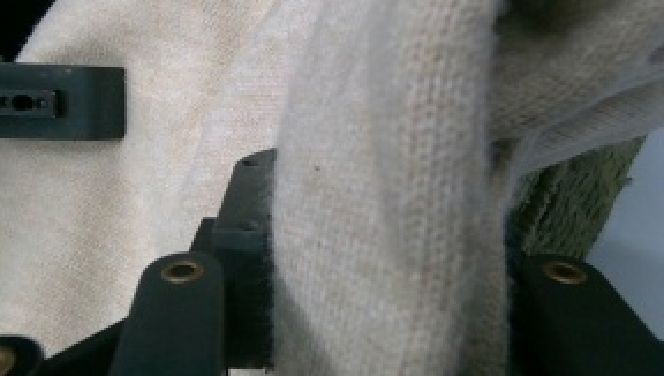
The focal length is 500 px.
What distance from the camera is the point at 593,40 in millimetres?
62

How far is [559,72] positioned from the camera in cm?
6.4

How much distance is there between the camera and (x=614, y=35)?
6.2 centimetres

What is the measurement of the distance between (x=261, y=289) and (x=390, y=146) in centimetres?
3.3

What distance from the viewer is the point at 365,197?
0.06 meters

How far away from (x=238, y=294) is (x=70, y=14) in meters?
0.13

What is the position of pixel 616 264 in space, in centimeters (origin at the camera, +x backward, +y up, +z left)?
(-26.5, -3.8, -14.5)

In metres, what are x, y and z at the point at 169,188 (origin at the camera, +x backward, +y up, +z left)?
(-0.149, 0.000, 0.049)

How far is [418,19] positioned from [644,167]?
26.8cm

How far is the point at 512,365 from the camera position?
0.07 m

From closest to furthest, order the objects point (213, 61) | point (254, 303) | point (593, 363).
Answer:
point (593, 363) → point (254, 303) → point (213, 61)

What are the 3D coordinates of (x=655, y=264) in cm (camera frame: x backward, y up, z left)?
(-25.7, -3.7, -15.9)

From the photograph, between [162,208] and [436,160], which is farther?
[162,208]

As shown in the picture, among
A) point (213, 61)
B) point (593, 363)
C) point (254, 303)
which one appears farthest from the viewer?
point (213, 61)

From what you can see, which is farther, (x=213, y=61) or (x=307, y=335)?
(x=213, y=61)

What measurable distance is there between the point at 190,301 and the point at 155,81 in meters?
0.10

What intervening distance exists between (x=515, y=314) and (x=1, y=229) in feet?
0.54

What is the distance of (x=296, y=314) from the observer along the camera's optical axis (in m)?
0.07

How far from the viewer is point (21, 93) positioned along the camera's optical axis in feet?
0.46

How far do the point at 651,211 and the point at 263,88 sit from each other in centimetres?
23.3

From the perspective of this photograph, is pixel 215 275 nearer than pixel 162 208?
Yes

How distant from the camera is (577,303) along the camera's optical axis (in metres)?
0.07

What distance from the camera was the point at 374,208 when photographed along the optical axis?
0.06 m
